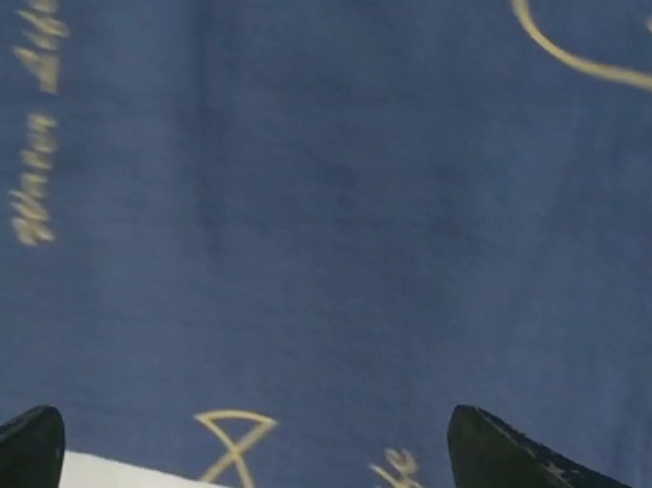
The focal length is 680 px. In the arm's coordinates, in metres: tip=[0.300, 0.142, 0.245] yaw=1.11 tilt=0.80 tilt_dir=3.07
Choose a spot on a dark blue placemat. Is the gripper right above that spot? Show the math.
Dark blue placemat: pixel (254, 183)
Going straight down, the gripper lands at: (415, 300)
Error right in the picture ~ -0.091 m
Error up in the picture ~ 0.062 m
Picture right, in the arm's axes = (cos(yaw), sin(yaw)) = (cos(1.11), sin(1.11)) = (0.445, 0.896)
Picture up, in the arm's axes = (-sin(yaw), cos(yaw)) = (-0.896, 0.445)
Move = error right * picture right + error up * picture up = -0.091 * (0.445, 0.896) + 0.062 * (-0.896, 0.445) = (-0.096, -0.054) m
Goal = tip + move = (0.300, 0.142) + (-0.096, -0.054) = (0.204, 0.088) m
Length of the move = sqrt((-0.096)**2 + (-0.054)**2) = 0.110 m
Lined up (within 0.02 m)? 0.110 >= 0.02, so no
